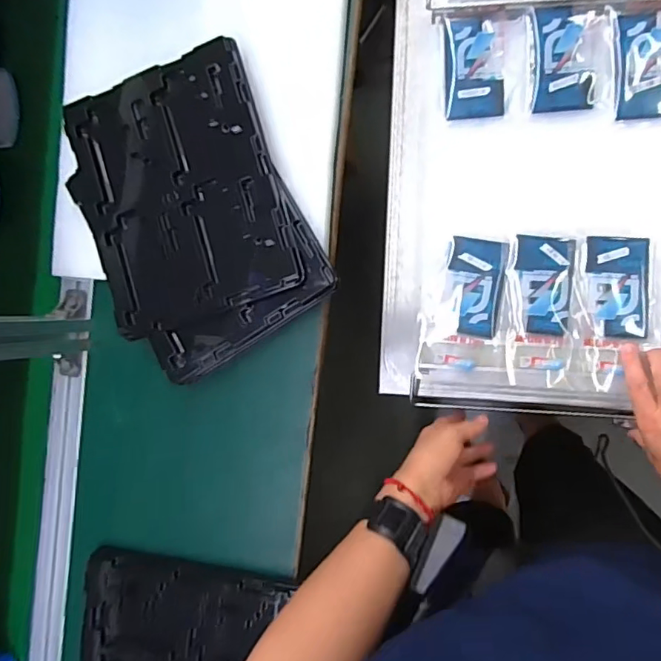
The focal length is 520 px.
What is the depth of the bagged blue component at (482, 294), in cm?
56.4
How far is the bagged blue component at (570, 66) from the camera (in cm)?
53.7
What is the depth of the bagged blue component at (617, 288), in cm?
53.4
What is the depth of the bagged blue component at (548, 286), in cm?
55.2
